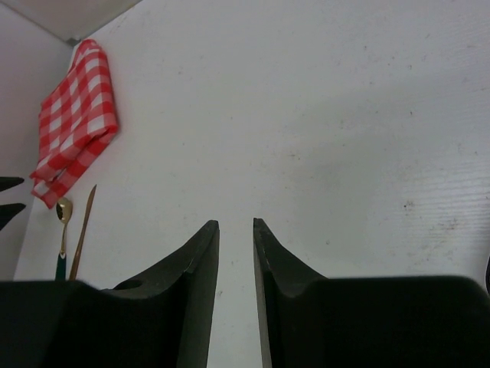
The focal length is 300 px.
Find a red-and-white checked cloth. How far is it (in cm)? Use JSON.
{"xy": [77, 116], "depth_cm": 55.9}
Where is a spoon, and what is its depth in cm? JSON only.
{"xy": [63, 206], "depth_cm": 53.2}
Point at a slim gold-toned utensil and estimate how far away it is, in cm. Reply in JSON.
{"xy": [73, 271], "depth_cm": 48.5}
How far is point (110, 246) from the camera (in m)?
0.45
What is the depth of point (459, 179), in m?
0.22
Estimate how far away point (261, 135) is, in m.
0.34
